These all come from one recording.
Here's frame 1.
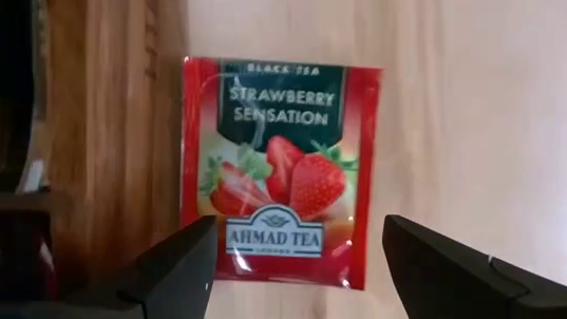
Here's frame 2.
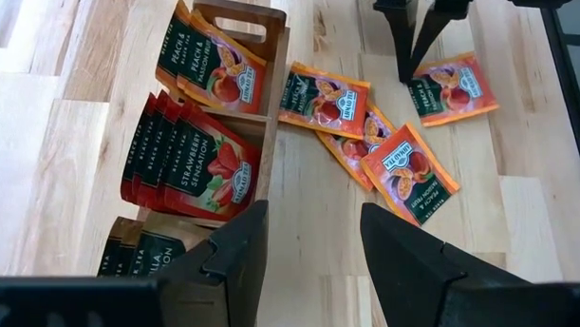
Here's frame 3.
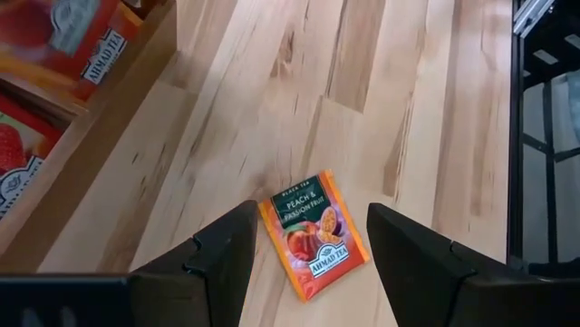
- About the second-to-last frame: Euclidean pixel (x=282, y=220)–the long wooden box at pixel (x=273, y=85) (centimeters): 10.6
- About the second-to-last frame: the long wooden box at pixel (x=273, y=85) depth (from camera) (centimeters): 23.7
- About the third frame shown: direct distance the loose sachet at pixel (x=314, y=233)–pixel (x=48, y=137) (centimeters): 16.9
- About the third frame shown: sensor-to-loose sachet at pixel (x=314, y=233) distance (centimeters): 21.5
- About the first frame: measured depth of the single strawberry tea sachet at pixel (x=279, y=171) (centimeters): 10.8
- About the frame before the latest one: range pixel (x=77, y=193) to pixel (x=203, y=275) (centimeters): 23.1
